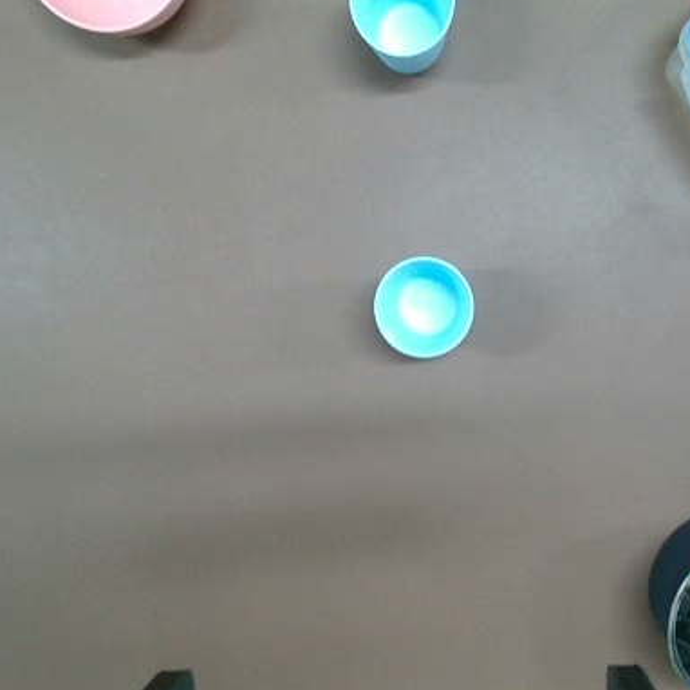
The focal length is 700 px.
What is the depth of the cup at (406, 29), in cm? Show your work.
Real size ≈ 7.3 cm
Endpoints: (358, 29), (447, 29)
Apparent size = 447 - 358 = 89 px
Depth = focal length × real size / apparent size = 700 × 7.3 / 89 = 57.4 cm
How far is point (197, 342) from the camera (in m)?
0.623
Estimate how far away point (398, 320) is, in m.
0.578
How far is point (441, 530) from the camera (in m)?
0.654
